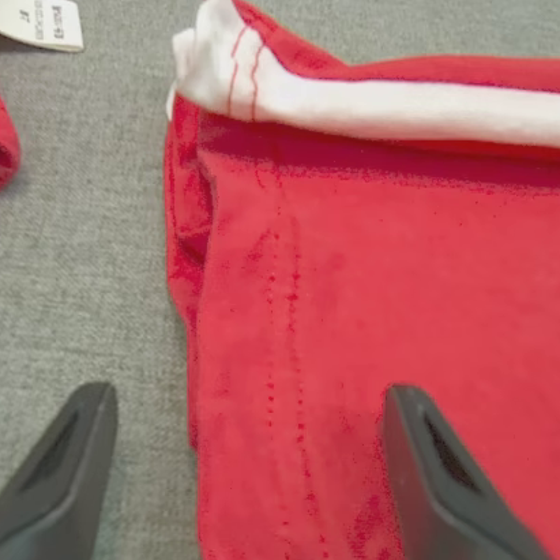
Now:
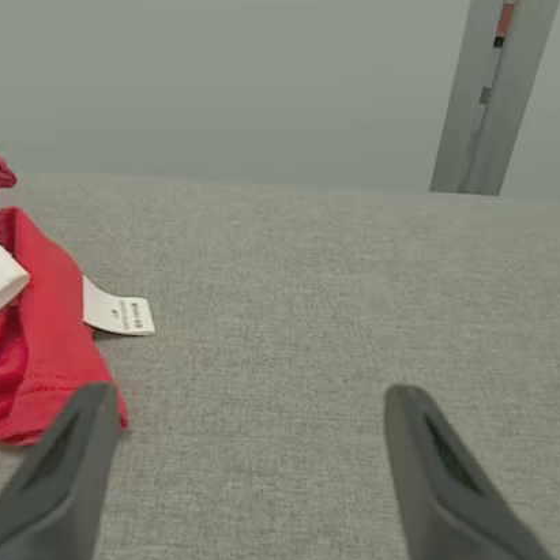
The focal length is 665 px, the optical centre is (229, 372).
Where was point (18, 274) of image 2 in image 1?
out of view
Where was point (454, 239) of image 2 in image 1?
out of view
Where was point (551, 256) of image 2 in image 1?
out of view
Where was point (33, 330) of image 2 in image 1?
out of view
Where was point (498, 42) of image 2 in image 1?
out of view
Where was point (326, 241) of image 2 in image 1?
out of view
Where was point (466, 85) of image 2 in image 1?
out of view
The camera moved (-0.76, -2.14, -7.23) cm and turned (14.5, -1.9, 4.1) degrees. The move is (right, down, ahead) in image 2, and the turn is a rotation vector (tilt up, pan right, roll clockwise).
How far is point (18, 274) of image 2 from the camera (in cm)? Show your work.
In image 1: out of view, so can't triangulate
Depth by eye ~ 23.0 cm
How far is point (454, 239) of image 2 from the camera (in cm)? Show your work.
In image 1: out of view, so can't triangulate
Depth by eye ~ 35.1 cm
